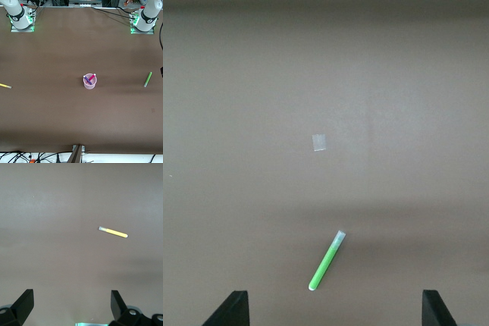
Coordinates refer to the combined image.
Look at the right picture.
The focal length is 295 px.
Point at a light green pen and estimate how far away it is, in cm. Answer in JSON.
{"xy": [327, 261], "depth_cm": 57.6}
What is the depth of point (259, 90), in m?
0.553
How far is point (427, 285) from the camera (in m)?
0.580
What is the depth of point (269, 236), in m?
0.584
